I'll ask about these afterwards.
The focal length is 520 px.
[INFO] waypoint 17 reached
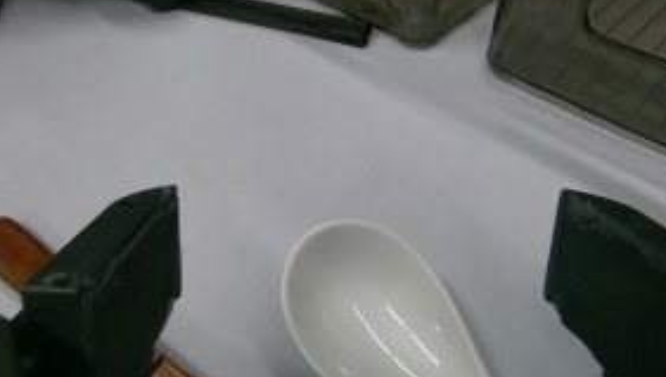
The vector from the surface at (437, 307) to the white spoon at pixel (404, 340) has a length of 13 millimeters.
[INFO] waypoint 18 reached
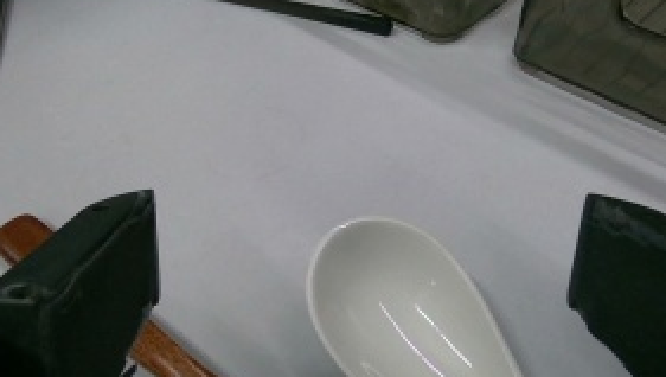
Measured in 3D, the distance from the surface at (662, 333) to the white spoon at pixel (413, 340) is 65 millimeters.
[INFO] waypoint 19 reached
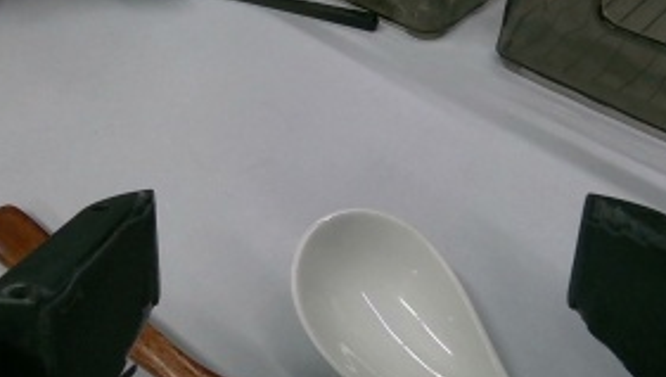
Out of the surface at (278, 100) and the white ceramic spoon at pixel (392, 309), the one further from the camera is the surface at (278, 100).
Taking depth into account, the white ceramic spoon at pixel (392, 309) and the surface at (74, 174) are 128 millimeters apart.
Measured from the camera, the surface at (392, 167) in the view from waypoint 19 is 181 millimeters away.
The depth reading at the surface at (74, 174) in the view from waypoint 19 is 187 millimeters.
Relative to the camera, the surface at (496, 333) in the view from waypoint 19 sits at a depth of 140 millimeters.
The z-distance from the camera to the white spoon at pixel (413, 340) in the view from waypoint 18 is 132 millimeters.
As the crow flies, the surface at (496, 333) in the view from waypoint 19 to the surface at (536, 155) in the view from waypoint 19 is 70 millimeters.
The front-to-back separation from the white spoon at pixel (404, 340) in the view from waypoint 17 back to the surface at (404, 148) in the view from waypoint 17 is 57 millimeters.
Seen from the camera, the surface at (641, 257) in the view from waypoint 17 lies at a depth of 75 millimeters.
